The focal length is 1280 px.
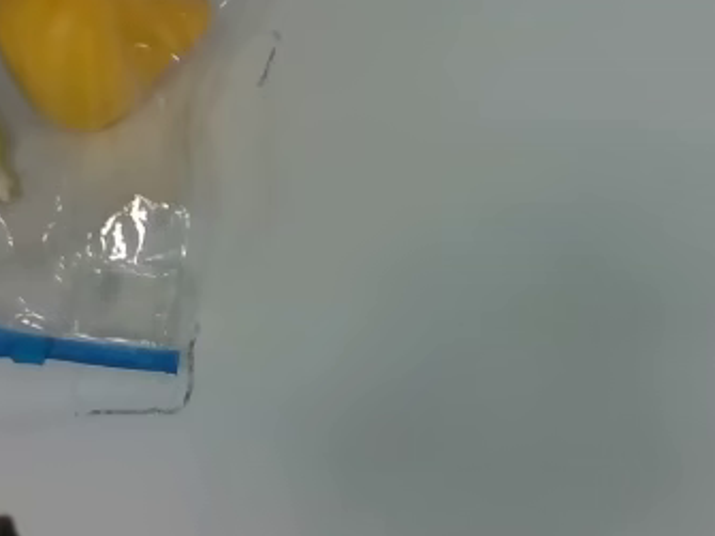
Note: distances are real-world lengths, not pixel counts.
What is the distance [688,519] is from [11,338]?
24.9cm

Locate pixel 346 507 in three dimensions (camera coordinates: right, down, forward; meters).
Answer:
(-0.004, 0.082, 0.440)

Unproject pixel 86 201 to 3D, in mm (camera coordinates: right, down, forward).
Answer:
(-114, -28, 550)

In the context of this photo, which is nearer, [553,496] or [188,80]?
[553,496]

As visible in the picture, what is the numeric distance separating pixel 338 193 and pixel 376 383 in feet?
0.336

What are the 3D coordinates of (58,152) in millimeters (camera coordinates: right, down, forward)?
(-129, -50, 569)

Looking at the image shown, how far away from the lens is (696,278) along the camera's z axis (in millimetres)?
495

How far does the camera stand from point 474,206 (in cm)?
53.2

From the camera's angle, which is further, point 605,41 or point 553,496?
point 605,41

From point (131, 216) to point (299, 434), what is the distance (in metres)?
0.135

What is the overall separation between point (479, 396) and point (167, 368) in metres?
0.116

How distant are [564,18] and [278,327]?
223 mm

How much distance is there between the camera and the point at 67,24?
0.529m

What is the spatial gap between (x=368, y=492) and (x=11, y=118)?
25.3 cm

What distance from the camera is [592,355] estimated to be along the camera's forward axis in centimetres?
47.4

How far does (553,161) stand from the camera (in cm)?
54.6

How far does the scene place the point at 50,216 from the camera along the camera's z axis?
546 mm

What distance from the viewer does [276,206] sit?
21.35 inches

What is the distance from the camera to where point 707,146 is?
0.544 metres

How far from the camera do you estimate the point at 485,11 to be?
0.619 metres
